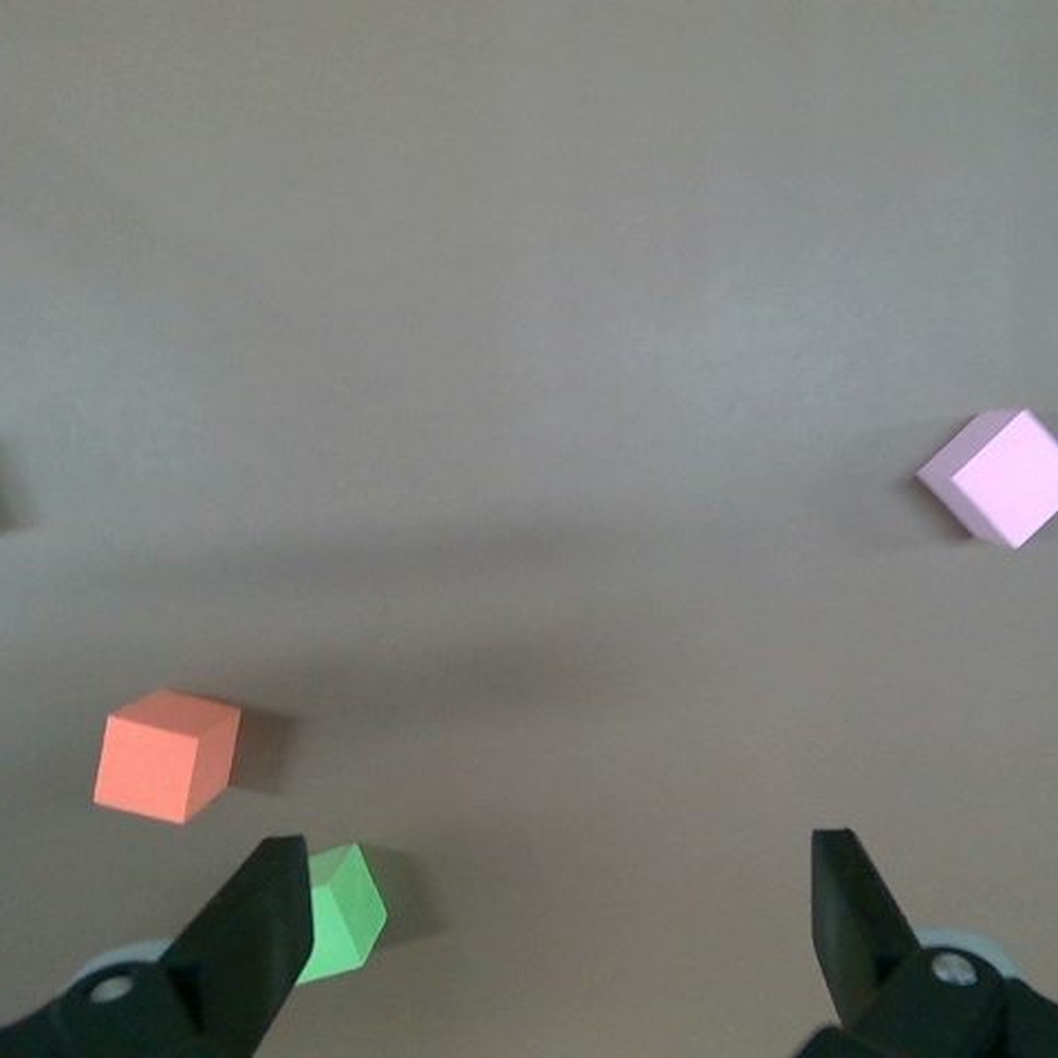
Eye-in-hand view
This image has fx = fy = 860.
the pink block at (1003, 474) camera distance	50.6 cm
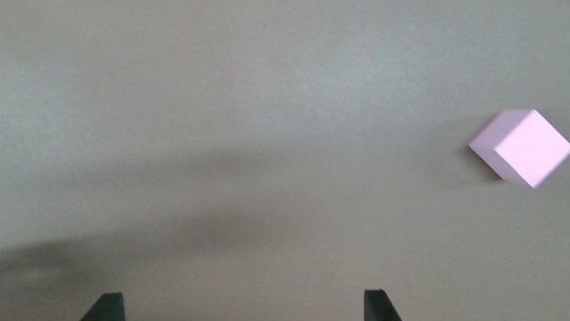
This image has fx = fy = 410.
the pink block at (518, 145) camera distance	42.5 cm
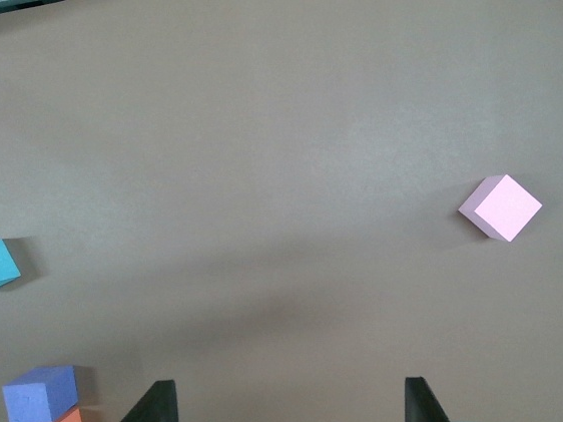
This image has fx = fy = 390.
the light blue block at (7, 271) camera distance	55.8 cm
